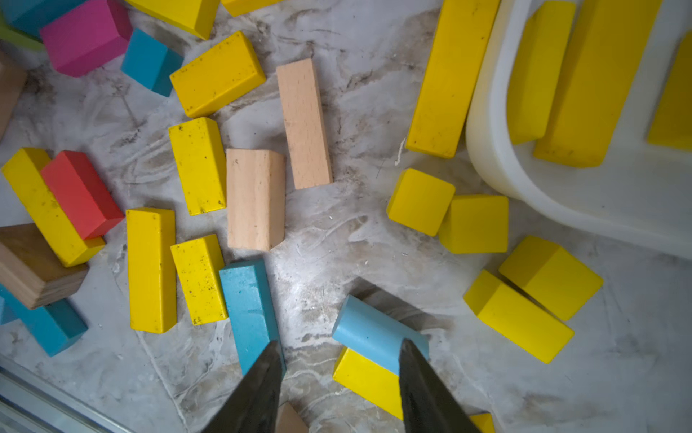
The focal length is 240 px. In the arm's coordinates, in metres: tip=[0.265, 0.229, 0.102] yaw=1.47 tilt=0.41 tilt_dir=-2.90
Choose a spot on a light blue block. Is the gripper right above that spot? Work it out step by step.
Light blue block: at (371, 326)
Spot straight below the gripper: (359, 279)
Offset right in the picture ≈ 0.010 m
Offset up in the picture ≈ -0.019 m
Picture right, in the arm's axes = (cos(yaw), sin(yaw)) = (cos(1.47), sin(1.47)) = (0.101, 0.995)
Picture up, in the arm's axes = (-sin(yaw), cos(yaw)) = (-0.995, 0.101)
Move = offset right × picture right + offset up × picture up = 0.010 × (0.101, 0.995) + (-0.019) × (-0.995, 0.101) = (0.020, 0.008) m
New position = tip + move = (0.265, 0.229) + (0.020, 0.008) = (0.285, 0.237) m
Distance to move = √(0.020² + 0.008²) = 0.022 m
Lined up (within 0.02 m)? 0.022 ≥ 0.02, so no
